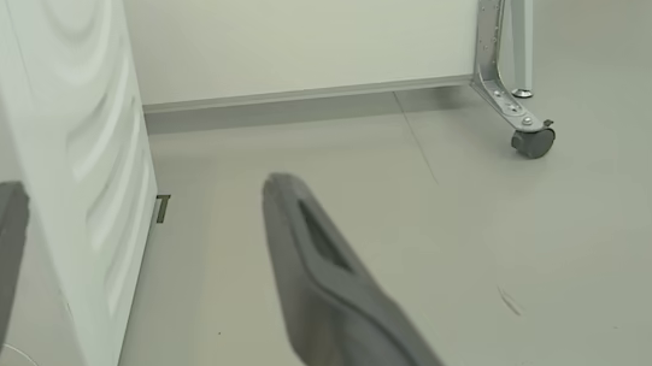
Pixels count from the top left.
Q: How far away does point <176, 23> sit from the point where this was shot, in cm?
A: approx. 105.2 centimetres
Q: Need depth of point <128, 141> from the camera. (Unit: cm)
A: approx. 78.6 centimetres
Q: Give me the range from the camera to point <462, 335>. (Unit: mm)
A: approx. 785 millimetres
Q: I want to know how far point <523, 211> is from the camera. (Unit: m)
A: approx. 0.980 metres
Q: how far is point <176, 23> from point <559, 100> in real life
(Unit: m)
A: approx. 0.719 metres
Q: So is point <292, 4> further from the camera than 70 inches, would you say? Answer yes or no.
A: no
